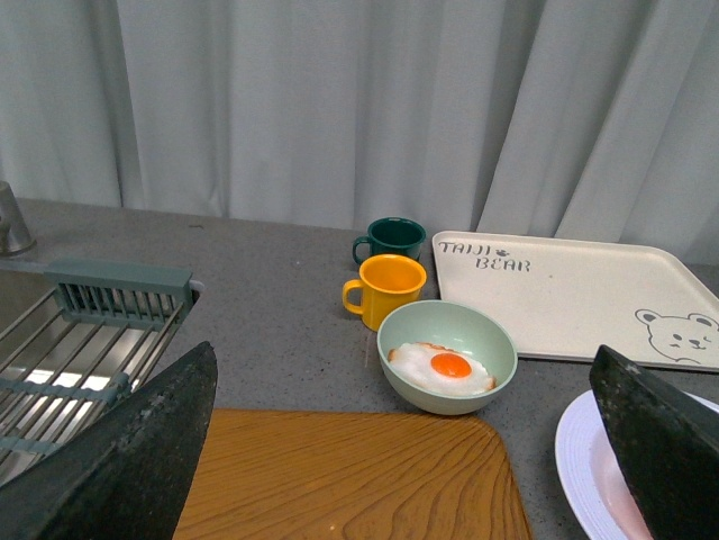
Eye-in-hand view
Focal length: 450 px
How far left/right must the TCP travel to sit in line with the bowl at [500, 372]? Round it. Say it as you would aloud.
Right: thirteen centimetres.
Distance of the board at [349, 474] from the gripper fingertips? Round it. Say it as you would aloud.
Twenty-nine centimetres.
How deep is the bowl relative to the fingertips, in the gripper's pointing direction? Round it. Say it as you would aloud.
Twenty-five centimetres.
Which way, up or down in the wrist camera picture, should the jaws move so they point straight at the bowl?
Down.
